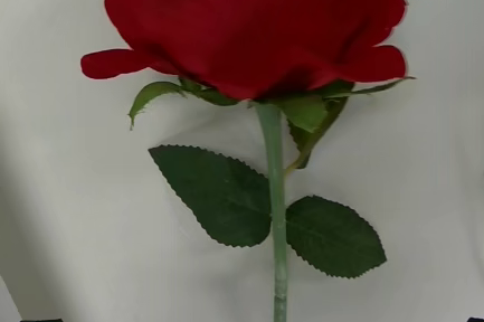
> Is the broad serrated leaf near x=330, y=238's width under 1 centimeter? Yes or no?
No.
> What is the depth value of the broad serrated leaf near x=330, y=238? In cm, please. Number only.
19.0
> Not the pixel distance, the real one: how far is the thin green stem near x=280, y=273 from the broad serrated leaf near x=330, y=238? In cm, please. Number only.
2.7
